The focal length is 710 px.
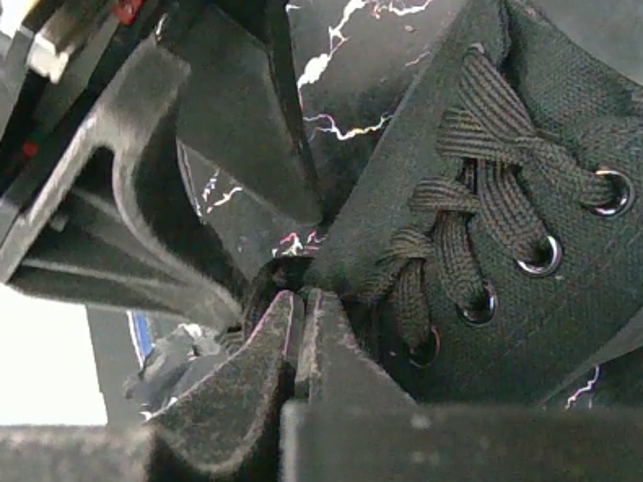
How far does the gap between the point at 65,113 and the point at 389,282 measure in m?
0.083

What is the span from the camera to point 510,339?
139 millimetres

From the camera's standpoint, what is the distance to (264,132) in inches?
8.55

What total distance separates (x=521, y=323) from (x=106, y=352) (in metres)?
0.287

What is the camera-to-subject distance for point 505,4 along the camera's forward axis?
0.148 meters

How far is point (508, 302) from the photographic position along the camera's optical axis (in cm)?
13.7

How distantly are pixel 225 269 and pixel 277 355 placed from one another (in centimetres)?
9.0

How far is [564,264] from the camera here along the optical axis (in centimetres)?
13.2

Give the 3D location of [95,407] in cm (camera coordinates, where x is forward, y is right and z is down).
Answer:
(38.5, -12.2, 9.0)

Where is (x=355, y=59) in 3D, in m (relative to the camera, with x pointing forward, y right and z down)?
(0.238, 0.012, -0.062)

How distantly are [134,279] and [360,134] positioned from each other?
9.0 cm

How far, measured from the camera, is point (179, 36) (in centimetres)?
19.7

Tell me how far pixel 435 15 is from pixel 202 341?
171 mm

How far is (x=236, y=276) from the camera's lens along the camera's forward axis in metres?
0.199

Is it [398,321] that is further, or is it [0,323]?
[0,323]

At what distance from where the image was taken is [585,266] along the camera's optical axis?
0.429ft

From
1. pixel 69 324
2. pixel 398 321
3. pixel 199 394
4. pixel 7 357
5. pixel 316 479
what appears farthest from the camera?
pixel 7 357

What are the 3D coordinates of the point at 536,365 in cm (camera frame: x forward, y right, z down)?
(14.0, 4.3, 2.5)

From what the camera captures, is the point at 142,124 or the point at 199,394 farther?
the point at 142,124

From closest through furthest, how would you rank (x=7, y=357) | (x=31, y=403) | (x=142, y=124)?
(x=142, y=124)
(x=31, y=403)
(x=7, y=357)

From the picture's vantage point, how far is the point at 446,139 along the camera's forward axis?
153 millimetres

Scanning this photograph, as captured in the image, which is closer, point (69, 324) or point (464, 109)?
point (464, 109)

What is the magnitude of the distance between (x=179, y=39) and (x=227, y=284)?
0.070 meters
